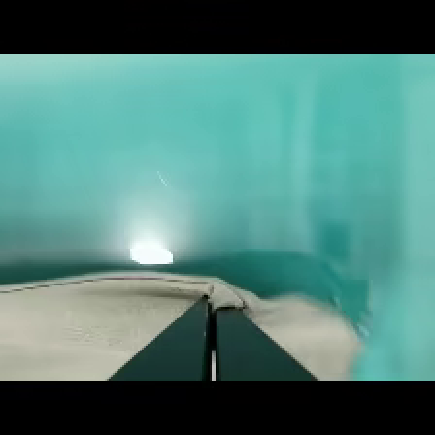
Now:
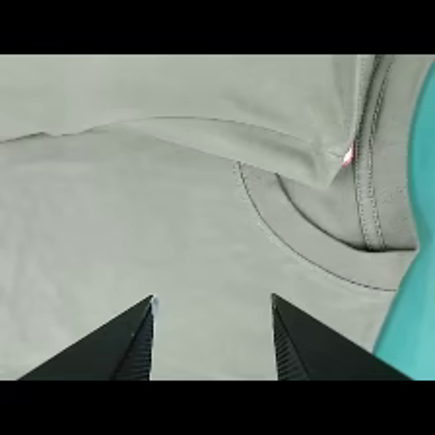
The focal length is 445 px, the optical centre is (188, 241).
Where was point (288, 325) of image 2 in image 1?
on the gripper
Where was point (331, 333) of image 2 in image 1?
on the gripper
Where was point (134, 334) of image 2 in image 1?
on the gripper
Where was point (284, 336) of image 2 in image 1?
on the gripper
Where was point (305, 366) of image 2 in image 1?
on the gripper
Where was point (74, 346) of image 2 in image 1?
on the gripper
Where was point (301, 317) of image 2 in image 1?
on the gripper
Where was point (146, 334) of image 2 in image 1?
on the gripper
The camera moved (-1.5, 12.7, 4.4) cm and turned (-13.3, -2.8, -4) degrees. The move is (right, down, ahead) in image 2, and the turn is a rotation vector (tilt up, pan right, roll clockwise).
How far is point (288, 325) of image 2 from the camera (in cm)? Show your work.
In image 1: it moves with the camera, so can't triangulate
Depth by eye ≈ 15.0 cm
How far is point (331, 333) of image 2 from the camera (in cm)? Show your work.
In image 1: it moves with the camera, so can't triangulate
Depth by eye ≈ 13.6 cm
